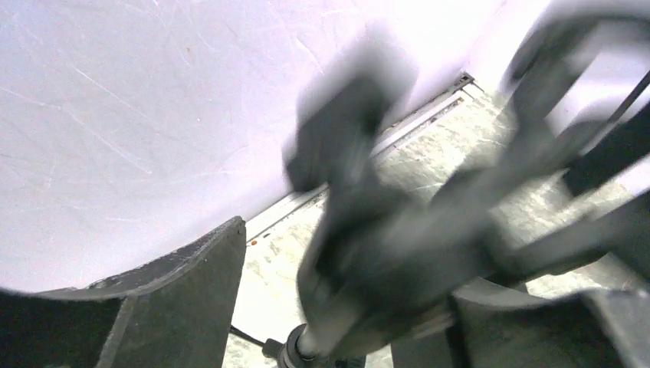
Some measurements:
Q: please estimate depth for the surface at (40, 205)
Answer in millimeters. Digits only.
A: 181
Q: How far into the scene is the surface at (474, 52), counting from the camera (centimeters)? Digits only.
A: 51.5
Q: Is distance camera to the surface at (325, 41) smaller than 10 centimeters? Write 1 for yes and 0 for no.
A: 0
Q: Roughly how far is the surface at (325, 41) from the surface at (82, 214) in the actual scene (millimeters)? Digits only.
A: 201
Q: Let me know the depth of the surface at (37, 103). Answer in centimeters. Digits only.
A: 14.4
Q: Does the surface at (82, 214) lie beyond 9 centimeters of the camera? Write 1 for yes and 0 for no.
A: 1
